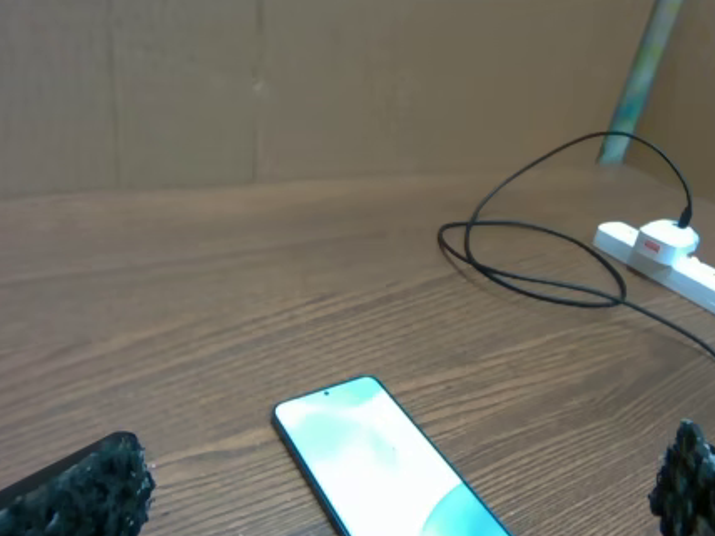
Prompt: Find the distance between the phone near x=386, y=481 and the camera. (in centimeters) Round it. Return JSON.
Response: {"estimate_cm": 30}

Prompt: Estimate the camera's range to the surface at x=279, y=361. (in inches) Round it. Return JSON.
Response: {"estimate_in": 15}

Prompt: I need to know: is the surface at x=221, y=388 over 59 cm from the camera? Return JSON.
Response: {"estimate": false}

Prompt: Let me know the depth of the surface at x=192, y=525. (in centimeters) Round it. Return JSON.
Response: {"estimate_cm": 27}

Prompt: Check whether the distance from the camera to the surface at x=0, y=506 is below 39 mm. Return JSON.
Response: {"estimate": false}

